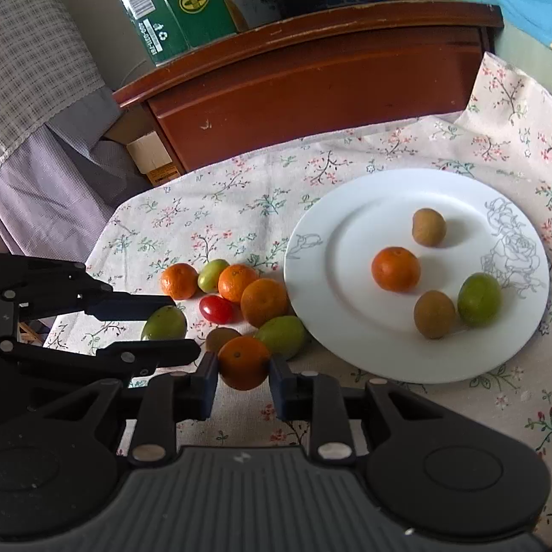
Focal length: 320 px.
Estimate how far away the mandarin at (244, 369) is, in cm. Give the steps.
Real size: about 2.5 cm
Endpoints: (244, 336), (244, 390)
Apparent size = 390 - 336 = 54 px
Depth = focal length * real size / apparent size = 320 * 2.5 / 54 = 14.8 cm
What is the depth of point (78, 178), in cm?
50.6
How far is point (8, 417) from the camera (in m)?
0.092
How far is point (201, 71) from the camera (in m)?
0.295
